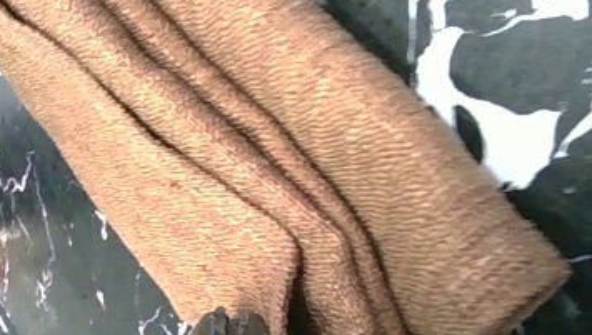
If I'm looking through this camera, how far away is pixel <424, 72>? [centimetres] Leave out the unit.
12.3
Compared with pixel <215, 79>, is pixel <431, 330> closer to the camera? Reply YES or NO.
YES
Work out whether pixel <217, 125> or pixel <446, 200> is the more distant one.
pixel <217, 125>
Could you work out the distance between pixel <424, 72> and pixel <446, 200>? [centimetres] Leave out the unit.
2.3
